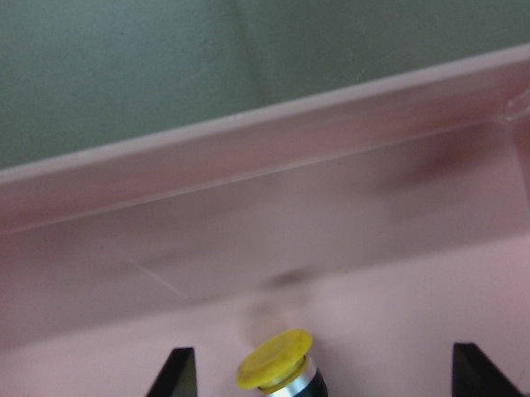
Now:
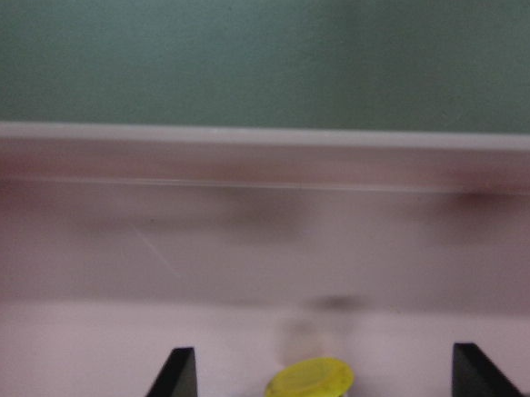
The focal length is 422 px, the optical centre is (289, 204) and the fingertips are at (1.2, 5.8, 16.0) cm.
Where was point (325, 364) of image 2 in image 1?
[286, 336]
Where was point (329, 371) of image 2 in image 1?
[289, 341]
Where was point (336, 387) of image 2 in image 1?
[294, 353]
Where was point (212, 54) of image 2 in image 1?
[117, 80]
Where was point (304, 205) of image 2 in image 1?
[245, 194]
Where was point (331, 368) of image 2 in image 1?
[290, 338]
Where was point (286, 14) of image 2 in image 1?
[176, 26]
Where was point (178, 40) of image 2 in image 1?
[83, 75]
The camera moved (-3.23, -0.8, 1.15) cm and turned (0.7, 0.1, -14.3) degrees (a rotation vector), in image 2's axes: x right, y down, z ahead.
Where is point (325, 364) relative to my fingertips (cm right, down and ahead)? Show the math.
In image 1: (286, 336)
Lens distortion: small
With the camera's turn undone = (286, 336) rotated by (-0.7, -0.1, 14.3) degrees = (252, 337)
Shift in x = 252 - 325 = -73 px
Pixels from centre = 252 - 289 = -37 px
Depth = (focal length * move right - pixels from centre * move ahead) / shift = (422 * (-3.23) - (-37) * 1.15) / (-73) = (-1363.06 - (-42.55)) / (-73) = -1320.51 / (-73) = 18.1 cm
Right of the camera = (x - centre x) * depth / focal length = (325 - 289) * 18.1 / 422 = 1.5 cm
Down from the camera = (y - centre y) * depth / focal length = (364 - 204) * 18.1 / 422 = 6.9 cm
From the fingertips = (right, down, depth) - fingertips = (1.5, 6.9, 18.1) - (1.2, 5.8, 16.0) = (0.3, 1.1, 2.1) cm
Between the fingers? no
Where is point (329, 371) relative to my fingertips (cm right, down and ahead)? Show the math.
In image 1: (289, 341)
Lens distortion: small
With the camera's turn undone = (289, 341) rotated by (-0.7, -0.1, 14.3) degrees = (254, 342)
Shift in x = 254 - 329 = -75 px
Pixels from centre = 254 - 289 = -35 px
Depth = (focal length * move right - pixels from centre * move ahead) / shift = (422 * (-3.23) - (-35) * 1.15) / (-75) = (-1363.06 - (-40.25)) / (-75) = -1322.81 / (-75) = 17.6 cm
Right of the camera = (x - centre x) * depth / focal length = (329 - 289) * 17.6 / 422 = 1.7 cm
Down from the camera = (y - centre y) * depth / focal length = (371 - 204) * 17.6 / 422 = 7.0 cm
From the fingertips = (right, down, depth) - fingertips = (1.7, 7.0, 17.6) - (1.2, 5.8, 16.0) = (0.5, 1.2, 1.6) cm
Between the fingers? maybe
